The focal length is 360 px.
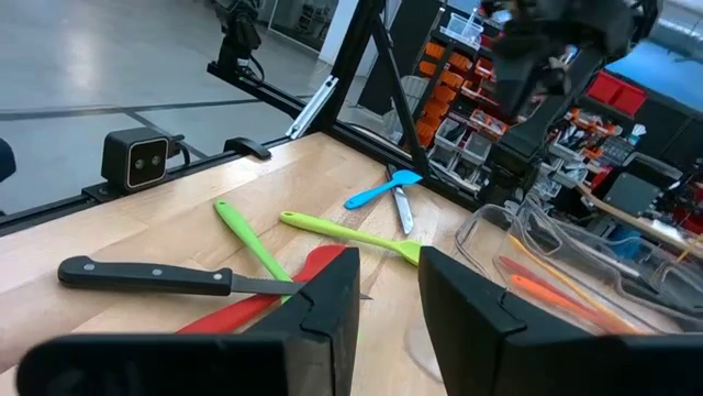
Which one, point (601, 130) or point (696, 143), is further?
point (696, 143)

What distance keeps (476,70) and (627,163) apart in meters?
0.998

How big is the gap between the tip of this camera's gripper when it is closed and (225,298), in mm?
195

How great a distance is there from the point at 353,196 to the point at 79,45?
338.5 centimetres

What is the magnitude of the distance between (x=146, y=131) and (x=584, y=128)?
221.9 centimetres

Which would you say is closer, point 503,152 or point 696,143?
point 503,152

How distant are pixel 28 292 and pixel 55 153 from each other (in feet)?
6.012

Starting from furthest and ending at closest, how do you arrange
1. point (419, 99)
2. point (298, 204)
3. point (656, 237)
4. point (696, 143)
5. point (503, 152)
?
1. point (696, 143)
2. point (419, 99)
3. point (656, 237)
4. point (503, 152)
5. point (298, 204)

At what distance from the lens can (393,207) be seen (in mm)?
538

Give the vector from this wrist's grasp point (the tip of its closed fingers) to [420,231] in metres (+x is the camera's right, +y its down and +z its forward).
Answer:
(0.084, 0.026, 0.393)

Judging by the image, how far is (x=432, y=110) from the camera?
2599 mm

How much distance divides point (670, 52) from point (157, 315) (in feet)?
18.166

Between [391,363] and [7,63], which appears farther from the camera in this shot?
[7,63]

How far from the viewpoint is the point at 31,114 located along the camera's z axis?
177.3 centimetres

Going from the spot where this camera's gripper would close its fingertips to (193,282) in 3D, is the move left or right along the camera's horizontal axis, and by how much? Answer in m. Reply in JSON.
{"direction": "left", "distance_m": 0.120}

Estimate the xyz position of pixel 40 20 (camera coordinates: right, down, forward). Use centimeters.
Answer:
(-258.9, -148.2, 289.6)

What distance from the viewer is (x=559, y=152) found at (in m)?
1.985

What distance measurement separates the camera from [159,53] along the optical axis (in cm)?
344.8

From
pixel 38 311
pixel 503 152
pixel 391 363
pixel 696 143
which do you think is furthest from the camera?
pixel 696 143

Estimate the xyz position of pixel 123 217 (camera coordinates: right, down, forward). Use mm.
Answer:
(-192, 15, 293)

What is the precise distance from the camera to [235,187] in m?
0.402

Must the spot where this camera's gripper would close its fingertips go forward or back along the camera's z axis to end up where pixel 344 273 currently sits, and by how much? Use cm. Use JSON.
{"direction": "back", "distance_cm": 2.5}

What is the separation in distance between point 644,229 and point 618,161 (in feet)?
1.325

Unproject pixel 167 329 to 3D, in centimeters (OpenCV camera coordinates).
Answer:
(-11.9, 8.3, 22.5)

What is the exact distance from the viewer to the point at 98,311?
0.711 ft

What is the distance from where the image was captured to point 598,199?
200.4 centimetres

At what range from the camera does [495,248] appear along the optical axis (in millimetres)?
564
